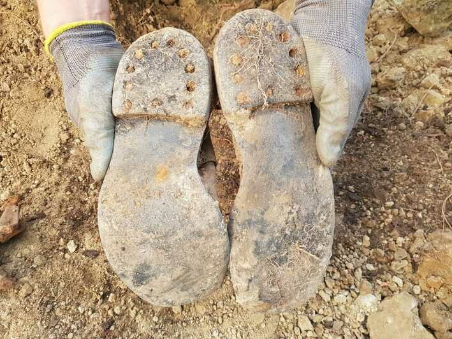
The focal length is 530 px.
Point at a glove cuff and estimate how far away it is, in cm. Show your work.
Location: (71, 27)
Opposite edges: (44, 41), (109, 22)
Span in pixels = √((109 - 44)² + (41 - 22)²) = 68 px
Actual span ≈ 7.0 cm
Depth = focal length · actual span / span in pixels = 530 · 7.0 / 68 = 54.6 cm
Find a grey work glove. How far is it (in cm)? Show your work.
Location: (89, 85)
Opposite edges: (83, 25), (101, 180)
Span in pixels = √((101 - 83)² + (180 - 25)²) = 156 px
Actual span ≈ 15.5 cm
Depth = focal length · actual span / span in pixels = 530 · 15.5 / 156 = 52.7 cm
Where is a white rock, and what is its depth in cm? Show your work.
Location: (397, 319)
Opposite edges: (367, 318), (420, 320)
Span in pixels = √((420 - 367)² + (320 - 318)²) = 53 px
Actual span ≈ 5.6 cm
Depth = focal length · actual span / span in pixels = 530 · 5.6 / 53 = 56.0 cm
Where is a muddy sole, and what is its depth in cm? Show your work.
Location: (272, 165)
Opposite edges: (257, 9), (287, 310)
Span in pixels = √((287 - 257)² + (310 - 9)²) = 302 px
Actual span ≈ 28.8 cm
Depth = focal length · actual span / span in pixels = 530 · 28.8 / 302 = 50.5 cm
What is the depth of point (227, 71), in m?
0.504
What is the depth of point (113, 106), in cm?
51.3
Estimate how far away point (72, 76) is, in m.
0.533
